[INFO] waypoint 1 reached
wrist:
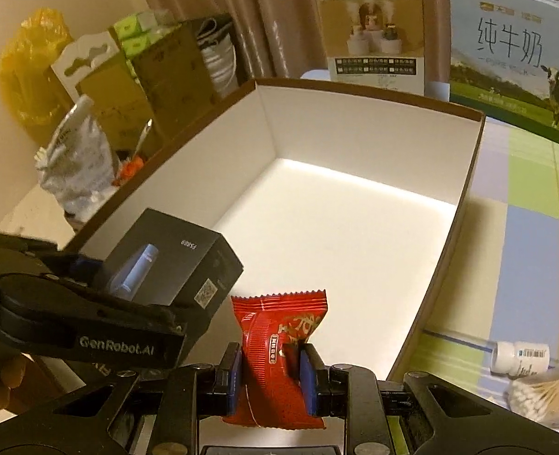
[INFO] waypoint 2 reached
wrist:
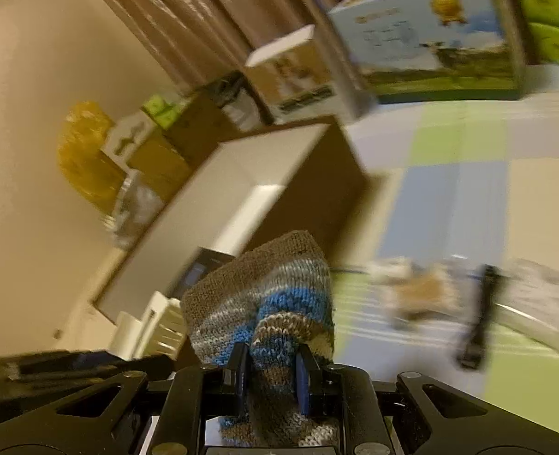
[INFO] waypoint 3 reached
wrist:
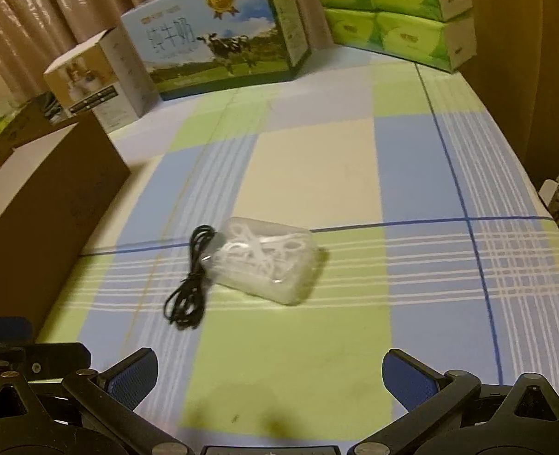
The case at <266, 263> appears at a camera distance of twenty-seven centimetres.
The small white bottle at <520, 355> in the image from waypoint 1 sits twenty centimetres from the camera.
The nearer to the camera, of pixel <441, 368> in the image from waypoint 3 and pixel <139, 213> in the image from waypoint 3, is pixel <441, 368> in the image from waypoint 3.
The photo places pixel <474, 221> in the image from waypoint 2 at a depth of thirty-four centimetres.
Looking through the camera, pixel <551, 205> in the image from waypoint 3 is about fifty-one centimetres away.
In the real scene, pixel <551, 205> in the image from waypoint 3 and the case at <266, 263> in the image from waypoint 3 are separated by fifty-nine centimetres, point to point.
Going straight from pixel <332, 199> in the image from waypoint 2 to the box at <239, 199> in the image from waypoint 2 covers twenty-four centimetres.
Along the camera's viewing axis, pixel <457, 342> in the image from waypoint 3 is twenty-one centimetres out.
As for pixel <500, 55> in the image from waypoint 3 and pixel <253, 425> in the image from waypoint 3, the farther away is pixel <500, 55> in the image from waypoint 3.
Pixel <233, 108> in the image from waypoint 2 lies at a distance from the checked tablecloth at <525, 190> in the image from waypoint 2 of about one hundred forty-one centimetres.
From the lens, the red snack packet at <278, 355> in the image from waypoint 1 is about twelve centimetres away.
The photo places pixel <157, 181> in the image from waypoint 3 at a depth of forty-four centimetres.
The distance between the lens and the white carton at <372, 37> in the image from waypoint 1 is thirty-nine centimetres.
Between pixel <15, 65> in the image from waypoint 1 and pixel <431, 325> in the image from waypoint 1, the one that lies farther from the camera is pixel <15, 65> in the image from waypoint 1.
